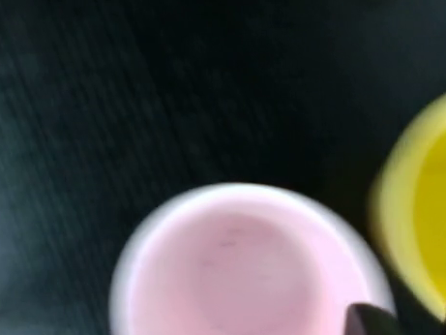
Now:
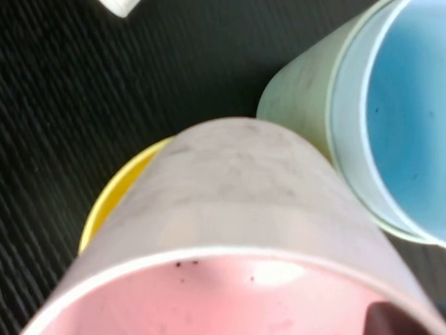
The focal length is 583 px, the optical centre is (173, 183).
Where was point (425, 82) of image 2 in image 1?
out of view
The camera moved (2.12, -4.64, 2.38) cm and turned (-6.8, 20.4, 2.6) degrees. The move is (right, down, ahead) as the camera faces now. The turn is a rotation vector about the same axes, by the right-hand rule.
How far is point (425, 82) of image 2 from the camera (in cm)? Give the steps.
In image 1: out of view, so can't triangulate
Depth by eye: about 22.4 cm
